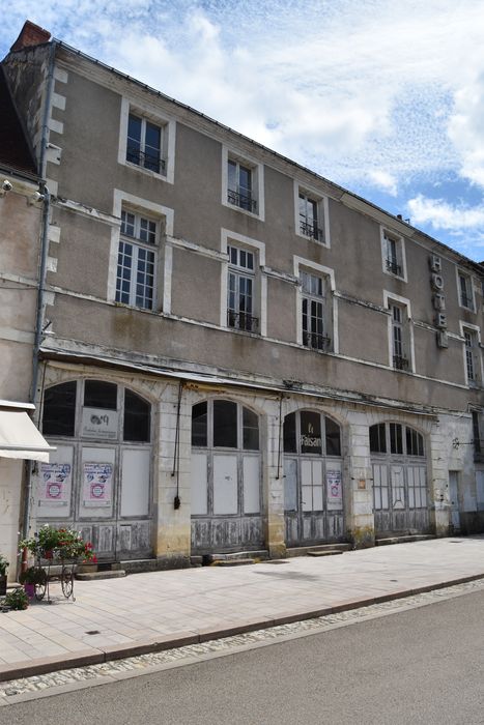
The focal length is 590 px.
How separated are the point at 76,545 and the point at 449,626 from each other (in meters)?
4.81

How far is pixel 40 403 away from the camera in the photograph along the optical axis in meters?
9.95

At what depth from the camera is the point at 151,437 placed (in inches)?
449

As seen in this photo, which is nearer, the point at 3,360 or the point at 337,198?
the point at 3,360

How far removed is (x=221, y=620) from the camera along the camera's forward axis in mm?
6824

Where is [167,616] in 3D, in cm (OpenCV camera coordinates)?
(-89, 304, 704)

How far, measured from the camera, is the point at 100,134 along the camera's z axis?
38.8ft

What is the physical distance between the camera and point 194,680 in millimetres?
4926

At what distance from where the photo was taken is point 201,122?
13.5 meters

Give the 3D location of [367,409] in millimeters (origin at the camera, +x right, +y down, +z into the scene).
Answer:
(3335, 1254, 15672)

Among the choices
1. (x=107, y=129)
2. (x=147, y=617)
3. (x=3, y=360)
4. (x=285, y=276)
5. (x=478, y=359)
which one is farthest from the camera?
(x=478, y=359)

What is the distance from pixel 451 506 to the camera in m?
18.2

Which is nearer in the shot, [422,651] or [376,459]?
[422,651]

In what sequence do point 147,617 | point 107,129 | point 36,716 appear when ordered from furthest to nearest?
point 107,129, point 147,617, point 36,716

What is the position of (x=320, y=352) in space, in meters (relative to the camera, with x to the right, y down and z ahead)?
(1.99, -0.25, 14.88)

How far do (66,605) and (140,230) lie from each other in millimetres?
7544

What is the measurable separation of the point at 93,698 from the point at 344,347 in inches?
480

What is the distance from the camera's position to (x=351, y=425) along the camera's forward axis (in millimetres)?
15172

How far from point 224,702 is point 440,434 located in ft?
49.8

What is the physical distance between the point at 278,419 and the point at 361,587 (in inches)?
197

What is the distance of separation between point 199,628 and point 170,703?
213 cm

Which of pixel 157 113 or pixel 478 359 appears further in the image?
pixel 478 359

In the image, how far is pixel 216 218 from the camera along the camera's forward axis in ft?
43.9
